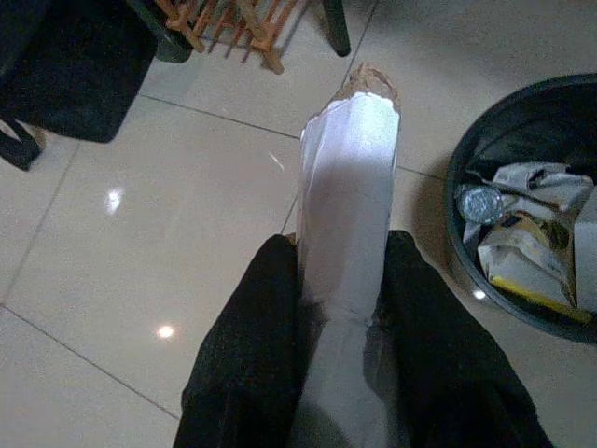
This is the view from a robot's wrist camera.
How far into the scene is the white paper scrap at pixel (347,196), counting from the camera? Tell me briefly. Maybe 75 mm.
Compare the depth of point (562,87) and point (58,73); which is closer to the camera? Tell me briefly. The nearer one is point (562,87).
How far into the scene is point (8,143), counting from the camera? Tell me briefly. Approximately 843 mm.
